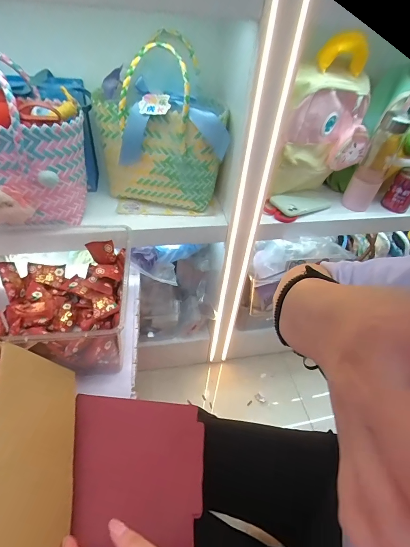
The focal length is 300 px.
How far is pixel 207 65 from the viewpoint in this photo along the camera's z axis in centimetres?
60.3

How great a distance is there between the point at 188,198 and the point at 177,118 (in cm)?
16.4

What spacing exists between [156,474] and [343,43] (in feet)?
2.41

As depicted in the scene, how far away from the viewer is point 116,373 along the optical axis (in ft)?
1.75

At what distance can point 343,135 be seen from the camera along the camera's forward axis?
63.8 centimetres

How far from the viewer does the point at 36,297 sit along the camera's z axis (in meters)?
0.56

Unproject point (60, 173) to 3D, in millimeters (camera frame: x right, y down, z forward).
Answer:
(-261, -181, 548)

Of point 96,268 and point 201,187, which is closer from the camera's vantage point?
point 96,268

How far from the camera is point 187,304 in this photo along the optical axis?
0.97 m

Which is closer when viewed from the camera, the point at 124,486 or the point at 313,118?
the point at 124,486

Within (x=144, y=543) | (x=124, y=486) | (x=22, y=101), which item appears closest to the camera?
(x=144, y=543)

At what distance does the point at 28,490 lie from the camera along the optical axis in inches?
12.11

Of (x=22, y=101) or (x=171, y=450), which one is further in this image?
(x=22, y=101)

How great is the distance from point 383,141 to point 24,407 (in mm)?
808

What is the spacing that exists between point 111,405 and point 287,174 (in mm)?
586

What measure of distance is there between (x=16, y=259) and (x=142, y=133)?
0.44 m

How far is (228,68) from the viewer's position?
1.882 ft

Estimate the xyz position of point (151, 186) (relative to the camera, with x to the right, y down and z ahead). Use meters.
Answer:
(-0.116, -0.191, 0.663)

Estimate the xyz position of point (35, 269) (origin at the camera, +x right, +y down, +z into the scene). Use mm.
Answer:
(-341, -8, 613)

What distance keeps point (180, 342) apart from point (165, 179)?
1.802ft

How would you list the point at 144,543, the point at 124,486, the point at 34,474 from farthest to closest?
the point at 124,486
the point at 34,474
the point at 144,543

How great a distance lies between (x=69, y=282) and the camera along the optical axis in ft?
2.06

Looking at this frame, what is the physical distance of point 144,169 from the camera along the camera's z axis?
2.101 feet
